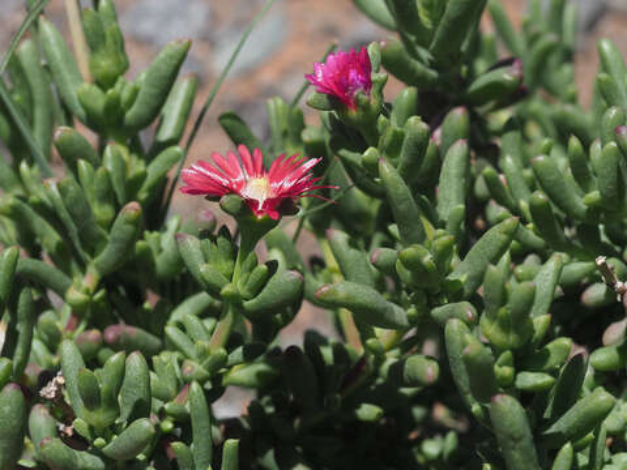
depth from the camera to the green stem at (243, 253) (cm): 29.1
